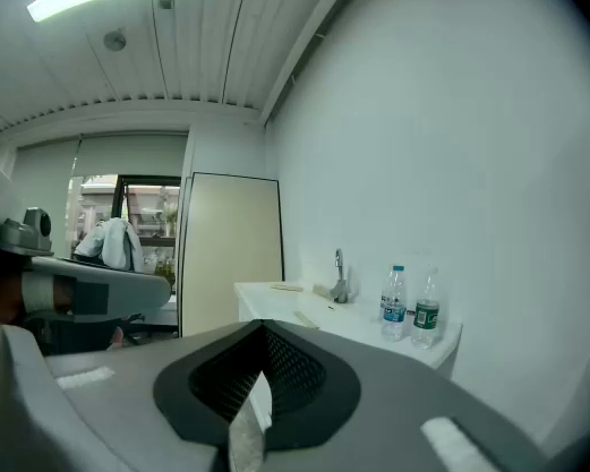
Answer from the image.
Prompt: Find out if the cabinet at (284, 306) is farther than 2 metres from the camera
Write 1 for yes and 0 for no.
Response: 0

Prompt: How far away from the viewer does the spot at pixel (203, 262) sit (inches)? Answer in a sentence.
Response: The depth of the spot at pixel (203, 262) is 52.3 inches.

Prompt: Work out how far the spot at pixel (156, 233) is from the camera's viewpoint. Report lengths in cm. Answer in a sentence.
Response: From the lens, the spot at pixel (156, 233) is about 177.8 centimetres away.

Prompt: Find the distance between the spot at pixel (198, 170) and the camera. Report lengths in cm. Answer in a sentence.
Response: The camera is separated from the spot at pixel (198, 170) by 167.5 centimetres.

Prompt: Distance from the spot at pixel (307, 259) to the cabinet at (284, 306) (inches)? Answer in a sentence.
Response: A string stretched from the cabinet at (284, 306) to the spot at pixel (307, 259) would measure 19.8 inches.

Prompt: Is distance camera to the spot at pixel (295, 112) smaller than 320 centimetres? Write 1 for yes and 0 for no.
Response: 1

